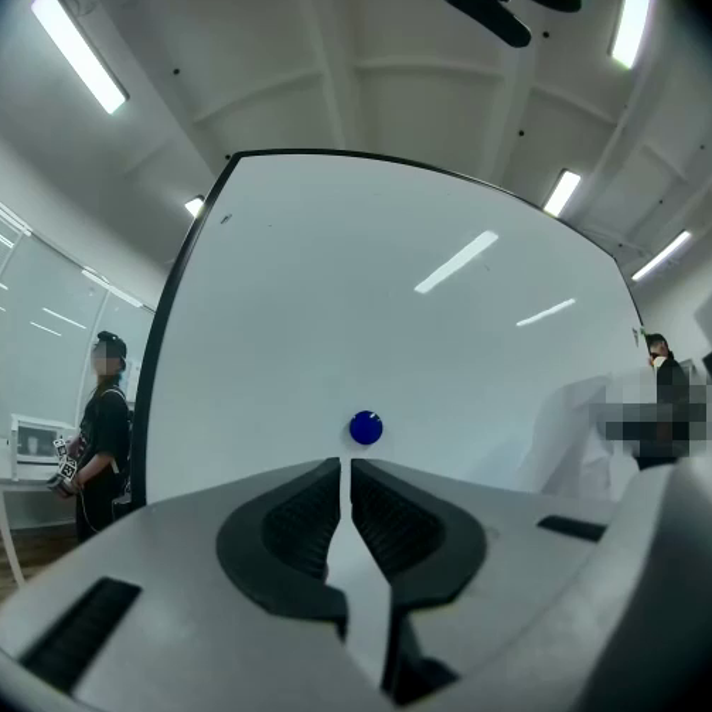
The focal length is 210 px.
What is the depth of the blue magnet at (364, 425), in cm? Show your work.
Physical span ≈ 3.0 cm
Edges: (358, 412), (374, 443)
Span in the image = √((374 - 358)² + (443 - 412)²) = 35 px
Distance from the camera = focal length × physical span / span in the image = 210 × 3.0 / 35 = 18.0 cm
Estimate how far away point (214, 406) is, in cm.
18.3
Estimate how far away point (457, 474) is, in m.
0.179
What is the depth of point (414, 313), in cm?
23.2
